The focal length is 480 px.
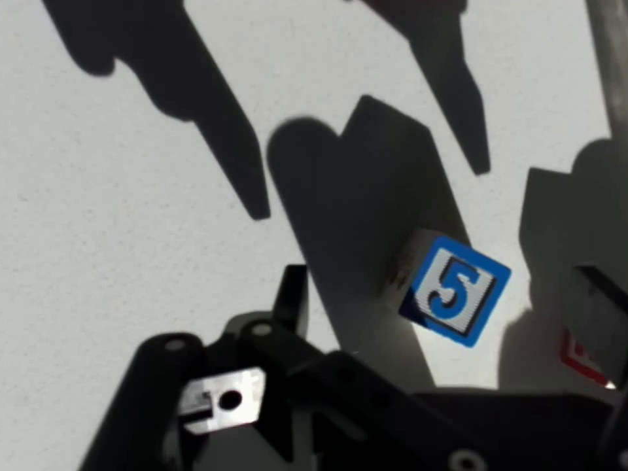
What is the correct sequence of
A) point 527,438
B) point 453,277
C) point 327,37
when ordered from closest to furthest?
point 527,438 < point 453,277 < point 327,37

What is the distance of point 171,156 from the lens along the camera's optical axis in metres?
0.17

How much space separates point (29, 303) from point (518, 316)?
0.593 ft

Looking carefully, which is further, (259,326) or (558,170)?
(558,170)

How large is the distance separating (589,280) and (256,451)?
13.2 cm

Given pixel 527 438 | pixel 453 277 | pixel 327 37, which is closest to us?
pixel 527 438

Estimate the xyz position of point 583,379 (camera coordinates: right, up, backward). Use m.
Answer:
(0.110, -0.059, -0.189)

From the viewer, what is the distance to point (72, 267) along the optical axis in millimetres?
174

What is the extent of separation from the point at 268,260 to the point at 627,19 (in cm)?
16.8

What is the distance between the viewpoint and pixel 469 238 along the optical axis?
183 millimetres

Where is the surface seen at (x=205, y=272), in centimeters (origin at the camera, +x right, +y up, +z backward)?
(-3.9, -1.3, -17.7)

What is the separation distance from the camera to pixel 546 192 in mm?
183

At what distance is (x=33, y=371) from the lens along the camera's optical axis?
0.576ft

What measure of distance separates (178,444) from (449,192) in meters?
0.13

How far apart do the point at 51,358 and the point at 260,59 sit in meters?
0.13

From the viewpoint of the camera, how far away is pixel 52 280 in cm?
17.4

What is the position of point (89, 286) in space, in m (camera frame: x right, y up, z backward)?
(-0.079, -0.018, -0.175)

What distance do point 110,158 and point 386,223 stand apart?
0.330 ft

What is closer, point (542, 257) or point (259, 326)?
point (259, 326)

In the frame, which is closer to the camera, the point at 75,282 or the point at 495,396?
the point at 495,396

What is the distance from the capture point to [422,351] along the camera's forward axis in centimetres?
18.4

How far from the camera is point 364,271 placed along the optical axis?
18.1cm

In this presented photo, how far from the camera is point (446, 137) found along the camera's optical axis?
17.9 cm
